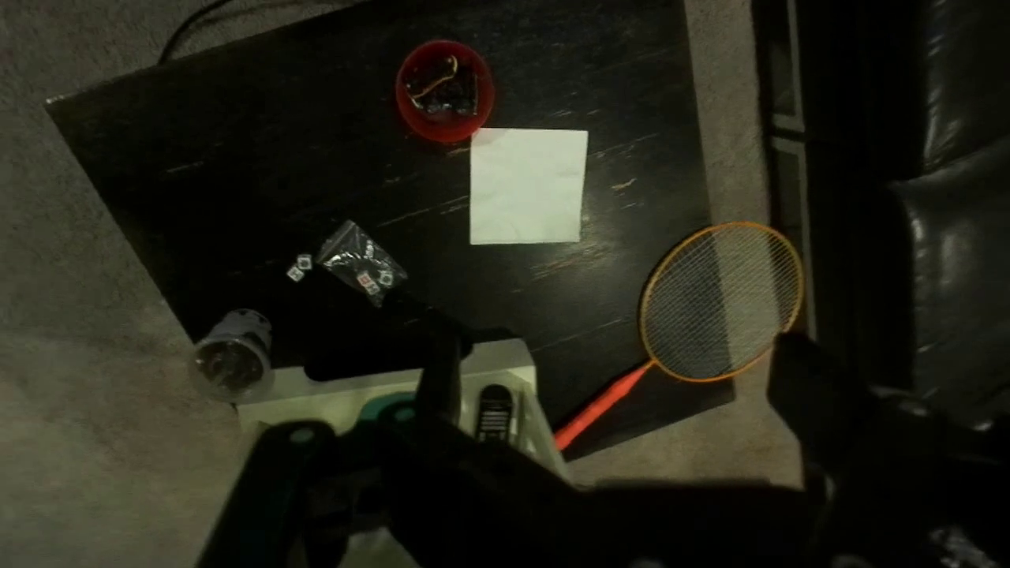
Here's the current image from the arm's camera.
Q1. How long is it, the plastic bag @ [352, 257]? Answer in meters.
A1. Approximately 0.110 meters

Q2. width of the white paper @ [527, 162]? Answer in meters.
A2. Approximately 0.163 meters

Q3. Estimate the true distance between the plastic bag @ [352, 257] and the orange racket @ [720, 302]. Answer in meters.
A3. Approximately 0.602 meters

